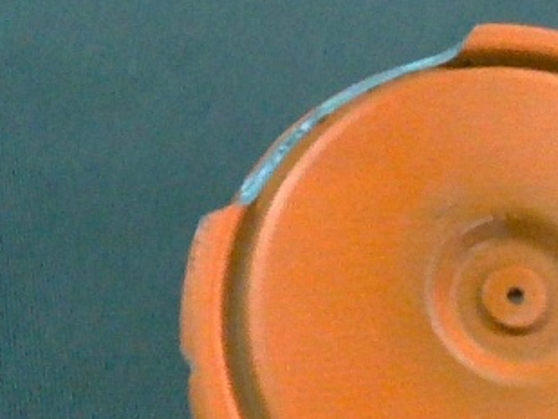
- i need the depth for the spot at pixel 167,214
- ~29.1cm
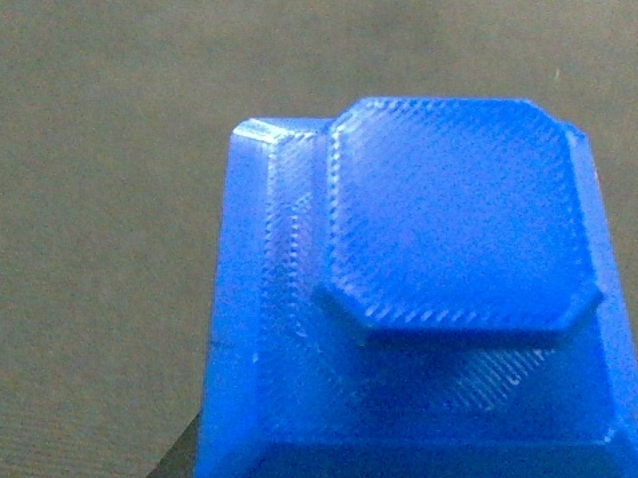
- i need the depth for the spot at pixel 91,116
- ~35.7cm
